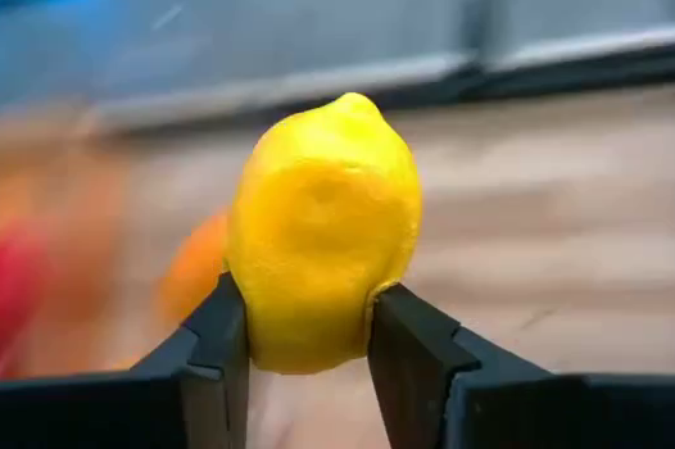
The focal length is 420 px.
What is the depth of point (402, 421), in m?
0.077
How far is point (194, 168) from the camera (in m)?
0.343
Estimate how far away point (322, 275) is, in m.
0.088
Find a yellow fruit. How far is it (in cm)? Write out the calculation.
Position in the image: (326, 209)
Edges: (229, 233), (416, 233)
Span in the image = 416 - 229 = 187 px
Real span ~ 4.2 cm
Depth = focal length * real span / span in the image = 420 * 4.2 / 187 = 9.4 cm
